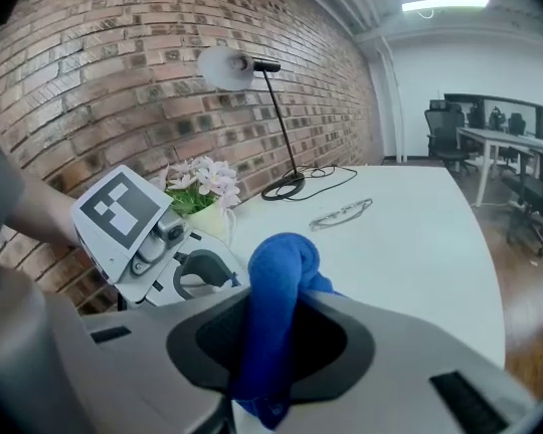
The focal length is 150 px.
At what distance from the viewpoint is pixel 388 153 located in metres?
2.58

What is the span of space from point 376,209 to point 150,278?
367 millimetres

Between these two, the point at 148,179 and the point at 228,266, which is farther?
the point at 148,179

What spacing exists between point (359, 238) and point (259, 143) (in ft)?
1.61

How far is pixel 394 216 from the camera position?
232 mm

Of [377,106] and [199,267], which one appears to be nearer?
[199,267]

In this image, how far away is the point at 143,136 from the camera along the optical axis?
28.6cm

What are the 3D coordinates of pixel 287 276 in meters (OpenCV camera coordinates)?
(0.009, 0.036, 0.086)

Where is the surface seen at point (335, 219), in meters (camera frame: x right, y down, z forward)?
(0.126, 0.006, 0.285)

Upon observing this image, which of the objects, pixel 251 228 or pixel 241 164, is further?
pixel 241 164

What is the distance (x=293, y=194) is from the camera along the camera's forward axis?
458 mm

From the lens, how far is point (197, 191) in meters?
0.32

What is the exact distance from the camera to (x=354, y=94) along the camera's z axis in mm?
1237

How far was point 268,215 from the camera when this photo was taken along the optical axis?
0.39 m

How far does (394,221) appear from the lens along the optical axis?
8.73 inches

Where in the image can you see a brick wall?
[106,53]

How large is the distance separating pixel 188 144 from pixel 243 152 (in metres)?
0.19

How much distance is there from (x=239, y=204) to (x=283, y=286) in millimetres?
469
